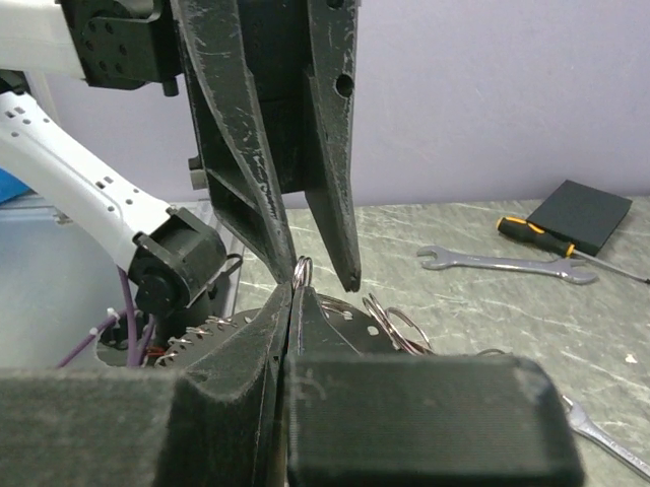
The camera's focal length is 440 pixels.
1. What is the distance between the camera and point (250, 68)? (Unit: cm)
18 cm
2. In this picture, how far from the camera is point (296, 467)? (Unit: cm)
3 cm
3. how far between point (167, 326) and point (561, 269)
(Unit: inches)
19 in
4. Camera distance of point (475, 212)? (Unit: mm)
705 mm
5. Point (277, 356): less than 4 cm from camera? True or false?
false
